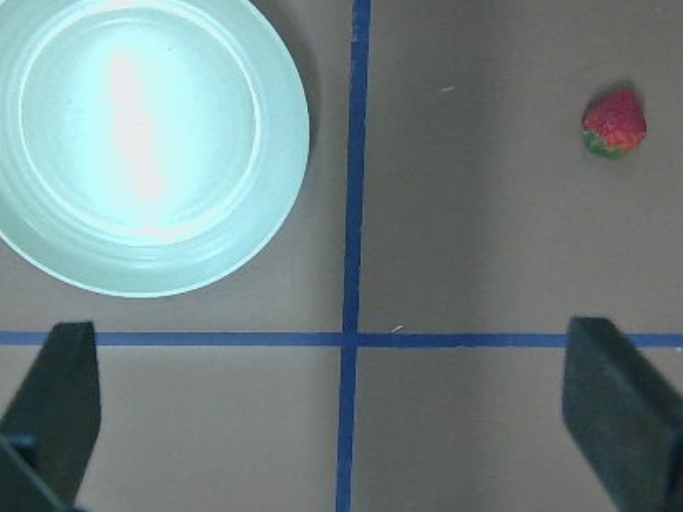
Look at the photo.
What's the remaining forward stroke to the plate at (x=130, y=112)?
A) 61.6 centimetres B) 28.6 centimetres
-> B)
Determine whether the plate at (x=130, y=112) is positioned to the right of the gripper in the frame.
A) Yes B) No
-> B)
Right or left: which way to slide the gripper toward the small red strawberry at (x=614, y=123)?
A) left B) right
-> B)
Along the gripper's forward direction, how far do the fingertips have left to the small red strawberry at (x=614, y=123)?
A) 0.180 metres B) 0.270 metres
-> B)
